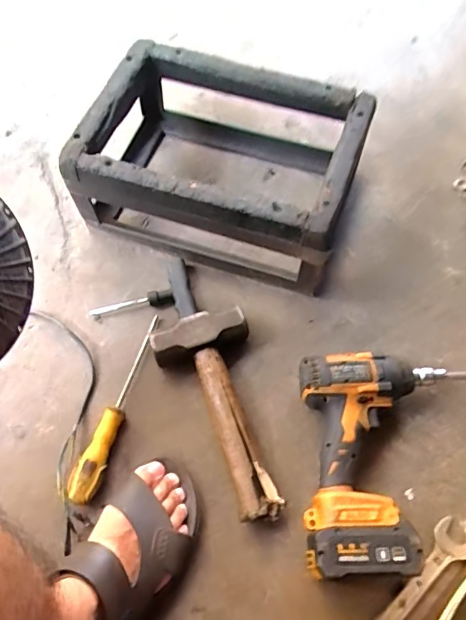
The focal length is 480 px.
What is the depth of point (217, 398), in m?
0.555
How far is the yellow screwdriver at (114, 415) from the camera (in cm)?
59.2
